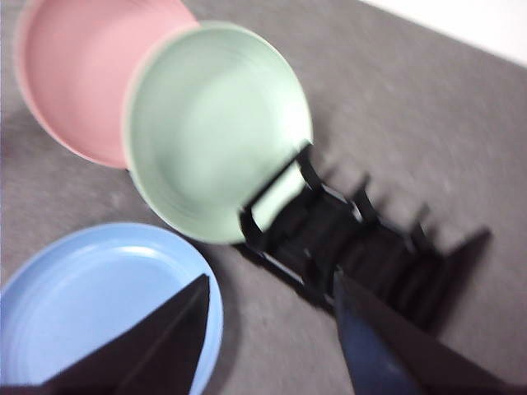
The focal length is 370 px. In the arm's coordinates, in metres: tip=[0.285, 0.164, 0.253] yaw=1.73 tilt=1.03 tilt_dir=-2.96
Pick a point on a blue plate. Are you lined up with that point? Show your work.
Blue plate: at (90, 285)
Where the gripper would land if lowered vertically: below the image
Error right in the image ≈ -0.175 m
Error up in the image ≈ 0.095 m
Image right, in the arm's axes = (cos(yaw), sin(yaw)) = (cos(1.73), sin(1.73)) = (-0.159, 0.987)
Image up, in the arm's axes = (-sin(yaw), cos(yaw)) = (-0.987, -0.159)
Move = error right × image right + error up × image up = -0.175 × (-0.159, 0.987) + 0.095 × (-0.987, -0.159) = (-0.066, -0.188) m
Goal = tip + move = (0.285, 0.164) + (-0.066, -0.188) = (0.219, -0.024) m
Distance to move = √((-0.066)² + (-0.188)²) = 0.199 m
Lined up (within 0.02 m)? 0.199 ≥ 0.02, so no
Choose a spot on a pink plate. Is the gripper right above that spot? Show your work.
Pink plate: at (81, 48)
Where the gripper would land if lowered vertically: below the image
Error right in the image ≈ -0.197 m
Error up in the image ≈ 0.296 m
Image right, in the arm's axes = (cos(yaw), sin(yaw)) = (cos(1.73), sin(1.73)) = (-0.159, 0.987)
Image up, in the arm's axes = (-sin(yaw), cos(yaw)) = (-0.987, -0.159)
Move = error right × image right + error up × image up = -0.197 × (-0.159, 0.987) + 0.296 × (-0.987, -0.159) = (-0.261, -0.242) m
Goal = tip + move = (0.285, 0.164) + (-0.261, -0.242) = (0.024, -0.078) m
Distance to move = √((-0.261)² + (-0.242)²) = 0.356 m
Lined up (within 0.02 m)? 0.356 ≥ 0.02, so no
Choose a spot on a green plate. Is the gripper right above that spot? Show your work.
Green plate: at (216, 111)
Where the gripper would land if lowered vertically: below the image
Error right in the image ≈ -0.057 m
Error up in the image ≈ 0.228 m
Image right, in the arm's axes = (cos(yaw), sin(yaw)) = (cos(1.73), sin(1.73)) = (-0.159, 0.987)
Image up, in the arm's axes = (-sin(yaw), cos(yaw)) = (-0.987, -0.159)
Move = error right × image right + error up × image up = -0.057 × (-0.159, 0.987) + 0.228 × (-0.987, -0.159) = (-0.216, -0.093) m
Goal = tip + move = (0.285, 0.164) + (-0.216, -0.093) = (0.069, 0.071) m
Distance to move = √((-0.216)² + (-0.093)²) = 0.235 m
Lined up (within 0.02 m)? 0.235 ≥ 0.02, so no
